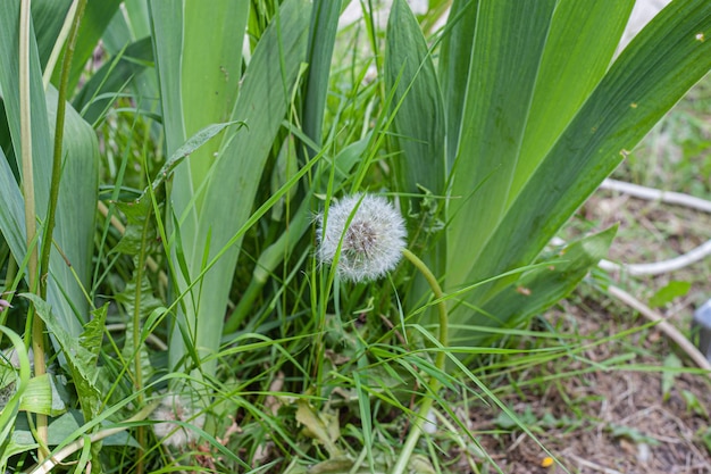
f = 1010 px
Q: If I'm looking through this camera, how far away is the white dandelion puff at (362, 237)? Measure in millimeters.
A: 501
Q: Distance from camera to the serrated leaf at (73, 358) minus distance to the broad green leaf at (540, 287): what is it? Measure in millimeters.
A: -142
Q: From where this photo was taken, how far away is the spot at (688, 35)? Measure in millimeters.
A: 500
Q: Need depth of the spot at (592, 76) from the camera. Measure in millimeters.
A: 540
